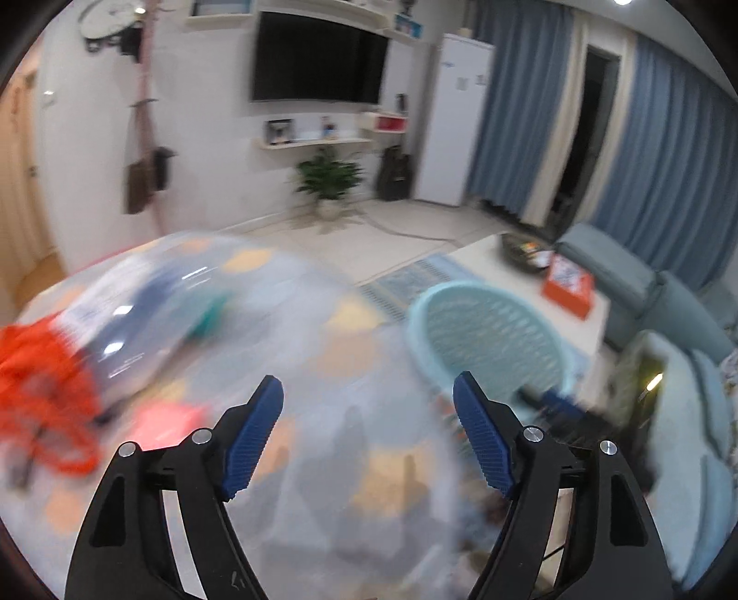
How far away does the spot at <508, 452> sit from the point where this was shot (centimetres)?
Approximately 6.7cm.
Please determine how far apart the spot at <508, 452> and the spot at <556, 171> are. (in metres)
I'd say 2.695m.
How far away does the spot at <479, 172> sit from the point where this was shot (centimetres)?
It's 237.8cm away.
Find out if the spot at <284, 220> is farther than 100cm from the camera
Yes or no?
Yes
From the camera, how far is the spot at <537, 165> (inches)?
It's 77.1in away.
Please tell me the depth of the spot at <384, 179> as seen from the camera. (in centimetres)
Looks like 230.8cm.
